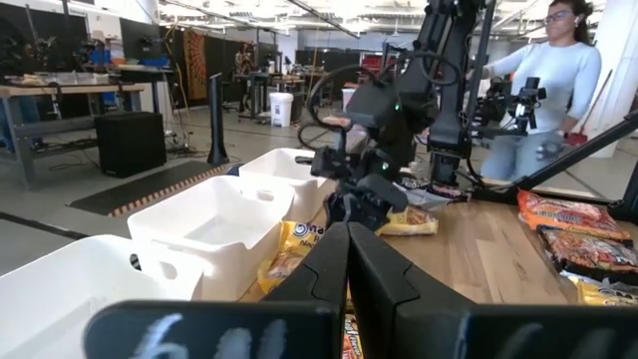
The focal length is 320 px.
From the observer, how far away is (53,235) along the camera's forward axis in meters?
2.12

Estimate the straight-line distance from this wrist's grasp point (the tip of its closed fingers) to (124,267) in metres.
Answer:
0.30

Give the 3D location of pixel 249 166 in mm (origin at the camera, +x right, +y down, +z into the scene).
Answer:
(-130, -29, 588)

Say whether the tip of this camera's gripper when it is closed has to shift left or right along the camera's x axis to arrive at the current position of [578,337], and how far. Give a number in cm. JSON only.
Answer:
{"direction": "right", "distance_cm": 1.9}

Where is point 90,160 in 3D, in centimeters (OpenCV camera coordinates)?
(-259.0, -24.8, 359.0)

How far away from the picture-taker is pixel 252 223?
0.50m

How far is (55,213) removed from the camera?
2.40 meters

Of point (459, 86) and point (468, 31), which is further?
point (459, 86)

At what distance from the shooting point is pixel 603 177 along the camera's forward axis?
354.9cm

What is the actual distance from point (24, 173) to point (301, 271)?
3.75 metres

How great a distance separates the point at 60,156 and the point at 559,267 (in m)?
4.61

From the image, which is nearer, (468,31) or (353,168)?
(353,168)

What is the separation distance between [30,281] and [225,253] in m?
0.16

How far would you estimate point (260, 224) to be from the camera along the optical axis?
0.50m

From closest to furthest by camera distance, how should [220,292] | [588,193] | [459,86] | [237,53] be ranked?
[220,292] < [459,86] < [588,193] < [237,53]

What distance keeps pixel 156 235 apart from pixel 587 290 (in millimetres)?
489

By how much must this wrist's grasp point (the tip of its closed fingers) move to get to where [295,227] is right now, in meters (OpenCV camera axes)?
(-0.042, 0.038, 0.298)

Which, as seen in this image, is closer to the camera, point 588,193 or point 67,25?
point 588,193

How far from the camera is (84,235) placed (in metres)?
2.13

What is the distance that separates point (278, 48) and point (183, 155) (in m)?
2.50

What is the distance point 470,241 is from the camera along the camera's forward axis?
521 mm

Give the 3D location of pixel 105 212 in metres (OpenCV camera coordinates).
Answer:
(-1.657, 0.235, 2.457)

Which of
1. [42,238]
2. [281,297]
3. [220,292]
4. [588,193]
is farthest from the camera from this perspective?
[42,238]

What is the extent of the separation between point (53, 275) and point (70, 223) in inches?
98.99

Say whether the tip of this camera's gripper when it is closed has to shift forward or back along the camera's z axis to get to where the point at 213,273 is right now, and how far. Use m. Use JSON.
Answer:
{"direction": "forward", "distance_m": 0.219}

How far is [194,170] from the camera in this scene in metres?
3.48

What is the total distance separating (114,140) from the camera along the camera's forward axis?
3.05m
